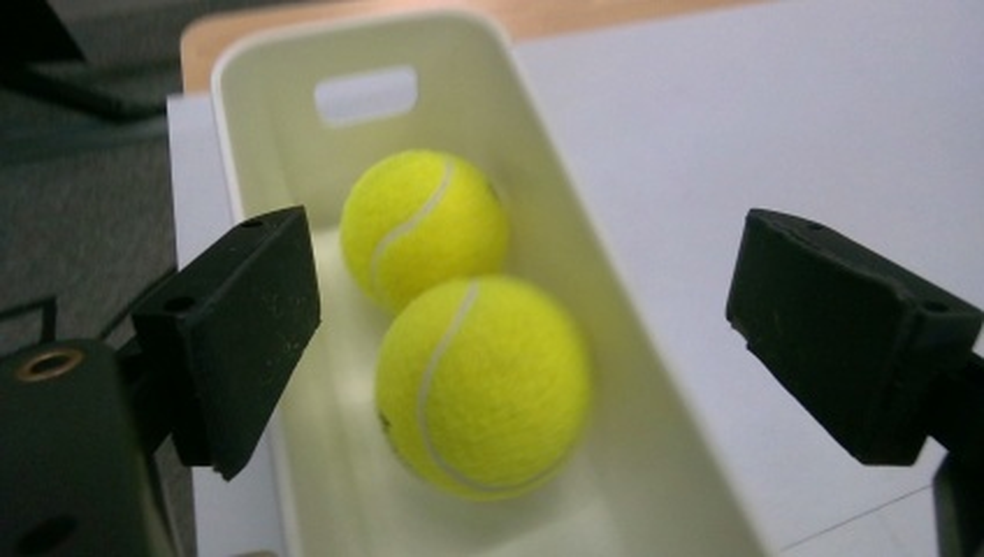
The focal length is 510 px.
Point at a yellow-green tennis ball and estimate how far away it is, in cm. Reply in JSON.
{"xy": [483, 374], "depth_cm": 14.0}
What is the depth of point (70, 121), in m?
1.14
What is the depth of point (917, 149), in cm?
29.9
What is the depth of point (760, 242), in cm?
8.7
